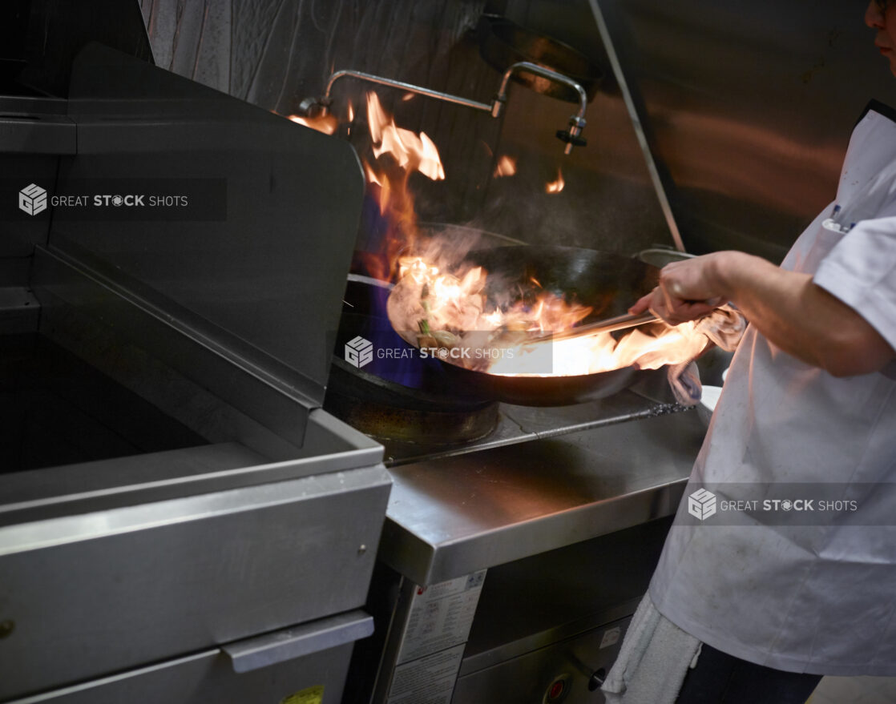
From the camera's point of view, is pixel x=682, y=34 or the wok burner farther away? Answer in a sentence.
I'd go with pixel x=682, y=34.
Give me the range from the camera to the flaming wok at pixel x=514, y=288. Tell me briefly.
Close to 6.5 ft.
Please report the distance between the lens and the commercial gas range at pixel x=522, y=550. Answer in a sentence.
I'd say 5.2 ft.
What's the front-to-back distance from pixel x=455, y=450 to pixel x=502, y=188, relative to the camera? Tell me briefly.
2.8 ft more distance.
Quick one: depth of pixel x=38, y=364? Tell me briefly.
Depth: 5.5 ft.
